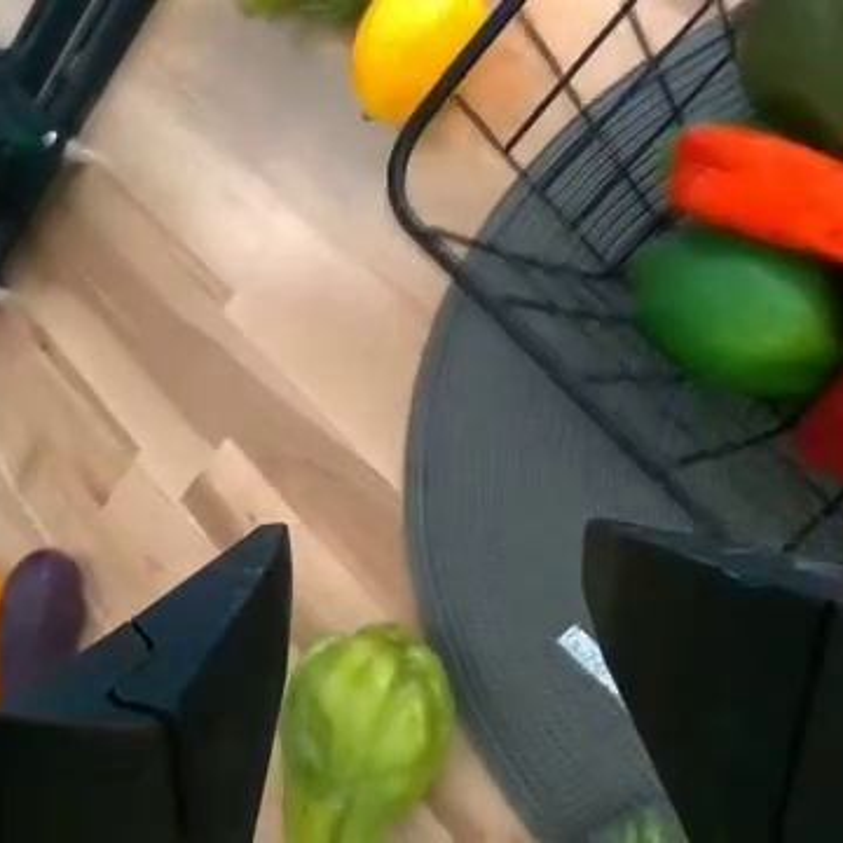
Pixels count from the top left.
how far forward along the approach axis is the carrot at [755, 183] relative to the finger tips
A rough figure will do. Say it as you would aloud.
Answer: thirteen centimetres
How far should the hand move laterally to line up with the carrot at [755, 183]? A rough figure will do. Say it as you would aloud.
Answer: right ten centimetres
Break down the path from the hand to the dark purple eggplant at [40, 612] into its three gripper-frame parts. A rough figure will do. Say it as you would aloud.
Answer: left eighteen centimetres, down seventeen centimetres and forward twenty-four centimetres
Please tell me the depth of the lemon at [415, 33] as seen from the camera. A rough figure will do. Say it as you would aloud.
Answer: thirty-one centimetres
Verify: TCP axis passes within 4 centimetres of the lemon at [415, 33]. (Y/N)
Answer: N
